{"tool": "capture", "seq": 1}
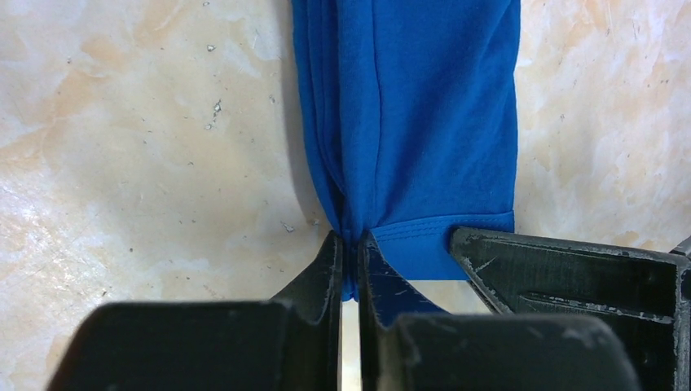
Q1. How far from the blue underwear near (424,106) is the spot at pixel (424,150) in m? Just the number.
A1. 0.018

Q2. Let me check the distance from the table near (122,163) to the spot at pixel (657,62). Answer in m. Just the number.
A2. 0.285

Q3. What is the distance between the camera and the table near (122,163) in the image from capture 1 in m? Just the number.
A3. 0.116

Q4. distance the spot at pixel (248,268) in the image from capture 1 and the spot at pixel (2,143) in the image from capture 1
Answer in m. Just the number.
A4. 0.085

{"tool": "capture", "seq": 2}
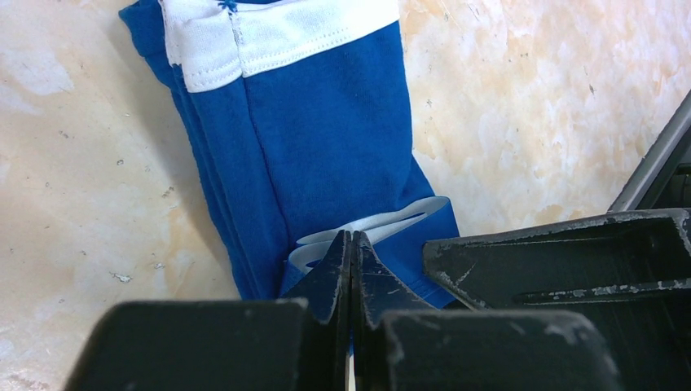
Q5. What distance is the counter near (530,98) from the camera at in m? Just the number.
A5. 0.227

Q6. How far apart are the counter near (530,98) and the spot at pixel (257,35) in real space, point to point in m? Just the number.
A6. 0.184

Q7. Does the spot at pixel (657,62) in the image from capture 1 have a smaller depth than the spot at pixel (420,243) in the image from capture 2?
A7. No

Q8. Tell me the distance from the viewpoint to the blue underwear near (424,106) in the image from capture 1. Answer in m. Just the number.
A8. 0.146

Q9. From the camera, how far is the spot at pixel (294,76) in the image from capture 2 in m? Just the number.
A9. 0.130

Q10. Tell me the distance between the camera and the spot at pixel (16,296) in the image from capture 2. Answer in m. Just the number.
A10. 0.109

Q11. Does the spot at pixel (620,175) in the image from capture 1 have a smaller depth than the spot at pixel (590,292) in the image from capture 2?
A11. No

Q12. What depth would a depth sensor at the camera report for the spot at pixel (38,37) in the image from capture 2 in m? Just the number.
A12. 0.112

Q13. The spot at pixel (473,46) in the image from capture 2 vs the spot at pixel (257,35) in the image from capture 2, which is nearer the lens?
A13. spot at pixel (257,35) in the image from capture 2

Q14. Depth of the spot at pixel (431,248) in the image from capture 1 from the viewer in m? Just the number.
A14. 0.158

